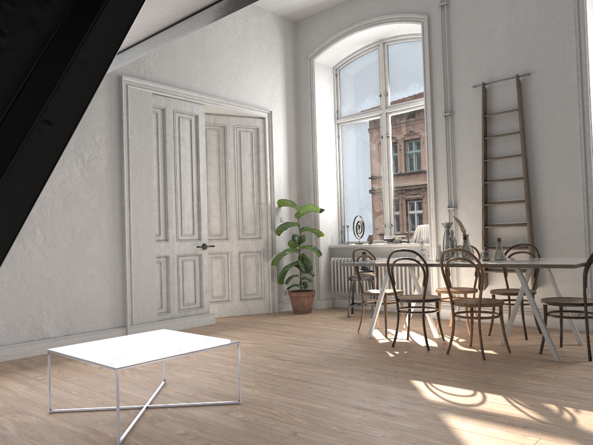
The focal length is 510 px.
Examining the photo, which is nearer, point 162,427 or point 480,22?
point 162,427

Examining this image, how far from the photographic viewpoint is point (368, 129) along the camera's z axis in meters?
7.71

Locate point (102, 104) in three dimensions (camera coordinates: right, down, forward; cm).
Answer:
(-210, -133, 558)

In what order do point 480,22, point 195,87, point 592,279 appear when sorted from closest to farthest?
point 592,279 → point 480,22 → point 195,87

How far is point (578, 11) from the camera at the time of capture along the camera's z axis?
17.5 feet

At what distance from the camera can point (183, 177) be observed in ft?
20.9

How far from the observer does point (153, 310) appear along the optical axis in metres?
5.93

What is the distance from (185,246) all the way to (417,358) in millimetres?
3234

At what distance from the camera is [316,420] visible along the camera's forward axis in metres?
2.91

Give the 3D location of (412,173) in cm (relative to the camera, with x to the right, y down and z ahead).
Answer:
(163, -75, 721)

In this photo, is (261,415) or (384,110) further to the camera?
(384,110)

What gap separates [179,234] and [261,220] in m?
1.42

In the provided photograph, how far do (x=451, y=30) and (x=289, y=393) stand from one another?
493 centimetres

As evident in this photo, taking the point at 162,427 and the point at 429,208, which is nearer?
the point at 162,427

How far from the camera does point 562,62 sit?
215 inches

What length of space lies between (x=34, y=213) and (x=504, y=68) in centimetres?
527

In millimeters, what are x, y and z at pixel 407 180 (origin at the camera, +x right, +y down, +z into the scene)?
(1569, -657, 7265)

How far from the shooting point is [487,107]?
5.99 m

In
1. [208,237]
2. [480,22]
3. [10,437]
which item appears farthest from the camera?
[208,237]

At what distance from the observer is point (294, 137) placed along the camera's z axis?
25.9 feet

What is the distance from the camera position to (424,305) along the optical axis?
468 cm

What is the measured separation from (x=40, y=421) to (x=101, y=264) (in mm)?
2621

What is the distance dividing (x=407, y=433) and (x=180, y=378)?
1.93 meters
